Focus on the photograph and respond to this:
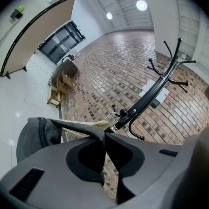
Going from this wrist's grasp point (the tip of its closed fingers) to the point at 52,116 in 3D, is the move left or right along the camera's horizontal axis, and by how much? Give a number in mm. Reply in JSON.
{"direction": "left", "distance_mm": 1094}

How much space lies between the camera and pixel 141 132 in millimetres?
532

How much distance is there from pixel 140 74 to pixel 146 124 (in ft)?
2.278

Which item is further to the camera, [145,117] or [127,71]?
[127,71]

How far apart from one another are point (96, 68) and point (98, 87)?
2.117 ft

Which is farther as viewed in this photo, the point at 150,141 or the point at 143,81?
the point at 143,81

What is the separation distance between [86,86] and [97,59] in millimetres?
1052

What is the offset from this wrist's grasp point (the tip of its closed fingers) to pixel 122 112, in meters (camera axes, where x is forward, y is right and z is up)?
(0.043, 0.041, 0.032)

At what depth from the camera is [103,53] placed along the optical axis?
62.03 inches

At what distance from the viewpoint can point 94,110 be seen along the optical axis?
873 millimetres

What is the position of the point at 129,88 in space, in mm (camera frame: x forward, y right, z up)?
(780, 331, 220)

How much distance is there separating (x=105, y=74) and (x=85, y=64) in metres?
1.159

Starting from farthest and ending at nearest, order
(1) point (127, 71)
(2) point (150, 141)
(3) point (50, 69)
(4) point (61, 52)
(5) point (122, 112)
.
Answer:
1. (4) point (61, 52)
2. (3) point (50, 69)
3. (1) point (127, 71)
4. (2) point (150, 141)
5. (5) point (122, 112)

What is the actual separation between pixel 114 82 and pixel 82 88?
0.693m

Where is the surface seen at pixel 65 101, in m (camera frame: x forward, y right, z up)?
(1.324, -0.934, 0.072)

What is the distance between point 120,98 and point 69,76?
1722 millimetres

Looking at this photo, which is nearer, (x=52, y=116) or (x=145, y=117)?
(x=145, y=117)

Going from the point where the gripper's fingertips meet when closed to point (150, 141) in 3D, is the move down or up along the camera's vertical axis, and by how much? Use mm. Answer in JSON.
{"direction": "down", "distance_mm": 296}

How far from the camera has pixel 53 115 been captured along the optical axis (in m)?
1.086

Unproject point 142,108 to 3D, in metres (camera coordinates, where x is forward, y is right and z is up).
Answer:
(0.254, 0.172, -0.020)

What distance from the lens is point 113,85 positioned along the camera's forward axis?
904mm

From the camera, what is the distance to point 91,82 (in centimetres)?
116.8

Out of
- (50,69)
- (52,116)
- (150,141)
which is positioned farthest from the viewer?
(50,69)

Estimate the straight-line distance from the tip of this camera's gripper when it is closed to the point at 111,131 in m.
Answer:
0.167

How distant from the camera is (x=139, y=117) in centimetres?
59.5

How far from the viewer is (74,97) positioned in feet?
3.958

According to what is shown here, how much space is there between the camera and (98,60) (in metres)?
1.472
